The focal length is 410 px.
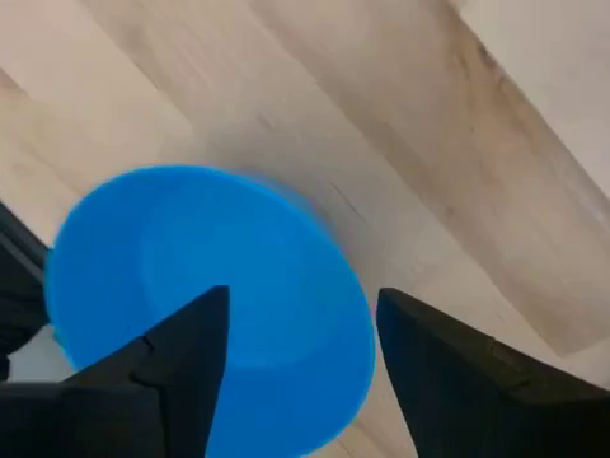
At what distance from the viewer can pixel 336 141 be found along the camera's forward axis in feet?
0.517

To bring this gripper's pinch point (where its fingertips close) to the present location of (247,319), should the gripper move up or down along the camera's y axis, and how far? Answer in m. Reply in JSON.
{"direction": "down", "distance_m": 0.024}

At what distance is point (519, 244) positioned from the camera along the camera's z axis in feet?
0.530

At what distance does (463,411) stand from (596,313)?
0.426ft

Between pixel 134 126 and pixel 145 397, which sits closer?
pixel 145 397

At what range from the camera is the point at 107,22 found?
0.504ft

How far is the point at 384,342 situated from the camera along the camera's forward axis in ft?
0.337

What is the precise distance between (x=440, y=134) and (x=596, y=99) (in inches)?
1.88

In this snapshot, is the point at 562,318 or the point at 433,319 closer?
the point at 433,319

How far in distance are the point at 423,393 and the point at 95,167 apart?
163mm

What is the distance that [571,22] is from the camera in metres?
0.132

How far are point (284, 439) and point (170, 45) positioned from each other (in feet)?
0.529

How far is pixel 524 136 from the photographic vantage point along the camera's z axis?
5.78 inches

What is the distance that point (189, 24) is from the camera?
0.150 metres

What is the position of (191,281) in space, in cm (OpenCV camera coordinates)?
(-5.4, 2.5, 19.2)

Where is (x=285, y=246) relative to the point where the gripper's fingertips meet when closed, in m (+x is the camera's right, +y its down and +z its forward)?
(-0.011, -0.012, 0.067)

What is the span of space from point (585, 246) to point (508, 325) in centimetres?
4.2

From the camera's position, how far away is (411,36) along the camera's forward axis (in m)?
0.140

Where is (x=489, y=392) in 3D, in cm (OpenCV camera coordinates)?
(2.8, 2.5, 6.4)

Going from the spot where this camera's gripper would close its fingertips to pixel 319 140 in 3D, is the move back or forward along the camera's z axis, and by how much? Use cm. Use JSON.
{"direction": "forward", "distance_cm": 4.9}

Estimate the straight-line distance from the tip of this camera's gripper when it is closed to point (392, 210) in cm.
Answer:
6.9

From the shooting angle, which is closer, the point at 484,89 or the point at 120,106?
the point at 484,89

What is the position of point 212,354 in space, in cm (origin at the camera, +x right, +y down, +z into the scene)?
(-1.9, 2.6, 8.4)

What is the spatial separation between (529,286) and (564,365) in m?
0.041

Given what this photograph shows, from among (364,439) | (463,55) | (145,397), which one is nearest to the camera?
(145,397)

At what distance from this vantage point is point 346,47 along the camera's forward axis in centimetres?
14.5

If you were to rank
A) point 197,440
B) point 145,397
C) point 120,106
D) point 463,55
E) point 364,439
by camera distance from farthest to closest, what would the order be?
point 364,439 → point 120,106 → point 463,55 → point 197,440 → point 145,397
